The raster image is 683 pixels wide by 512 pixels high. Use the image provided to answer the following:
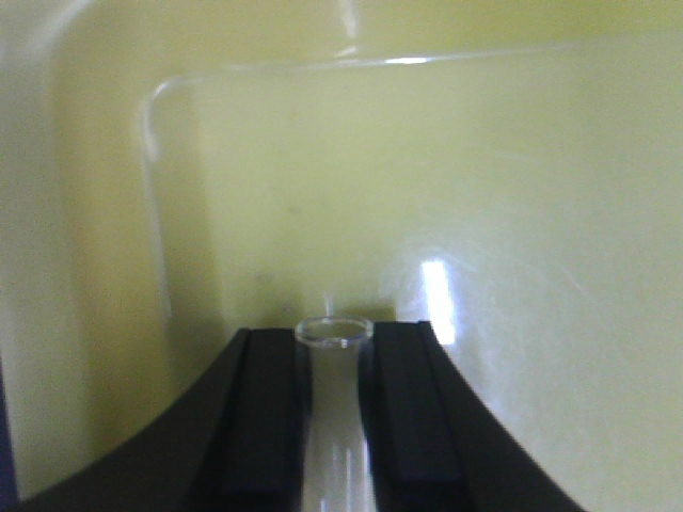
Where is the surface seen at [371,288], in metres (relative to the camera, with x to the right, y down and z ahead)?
(0.011, 0.015, 0.139)

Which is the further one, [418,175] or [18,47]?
[418,175]

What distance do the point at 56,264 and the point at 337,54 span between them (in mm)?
82

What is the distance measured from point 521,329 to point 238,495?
0.098 m

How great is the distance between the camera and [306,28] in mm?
121

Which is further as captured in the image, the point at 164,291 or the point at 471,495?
the point at 164,291

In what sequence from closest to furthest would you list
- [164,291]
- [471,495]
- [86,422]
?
1. [471,495]
2. [86,422]
3. [164,291]

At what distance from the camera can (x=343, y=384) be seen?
11.3 centimetres

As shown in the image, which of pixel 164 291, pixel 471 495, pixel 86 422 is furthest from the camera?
pixel 164 291

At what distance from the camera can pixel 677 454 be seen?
0.479ft

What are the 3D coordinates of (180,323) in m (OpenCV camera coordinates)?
(-0.037, 0.023, 0.132)

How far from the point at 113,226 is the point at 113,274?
1.0 cm

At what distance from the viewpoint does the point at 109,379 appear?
0.108 metres

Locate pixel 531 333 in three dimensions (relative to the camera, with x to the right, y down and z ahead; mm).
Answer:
(54, 27, 143)

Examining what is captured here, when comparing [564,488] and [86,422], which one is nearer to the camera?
[86,422]

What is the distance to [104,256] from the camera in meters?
0.108

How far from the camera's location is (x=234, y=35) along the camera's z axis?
0.120m

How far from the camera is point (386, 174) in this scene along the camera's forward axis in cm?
13.9

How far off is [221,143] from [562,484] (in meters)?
0.125

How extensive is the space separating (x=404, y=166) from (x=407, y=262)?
2.5cm

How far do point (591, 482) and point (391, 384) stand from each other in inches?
3.48

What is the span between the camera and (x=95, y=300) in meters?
0.104

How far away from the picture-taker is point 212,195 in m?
0.134
